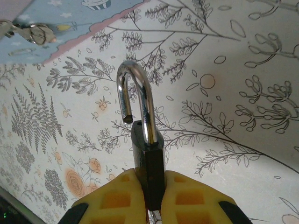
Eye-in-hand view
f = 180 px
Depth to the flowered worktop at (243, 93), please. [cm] That's 9.9 cm.
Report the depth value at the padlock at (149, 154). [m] It's 0.072 m away.
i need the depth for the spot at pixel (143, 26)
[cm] About 12.4 cm from the camera.
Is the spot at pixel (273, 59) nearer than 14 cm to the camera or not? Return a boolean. True
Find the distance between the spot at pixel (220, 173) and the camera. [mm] Estimated at 116 mm.
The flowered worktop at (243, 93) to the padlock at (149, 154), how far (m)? That's roughly 0.064 m.
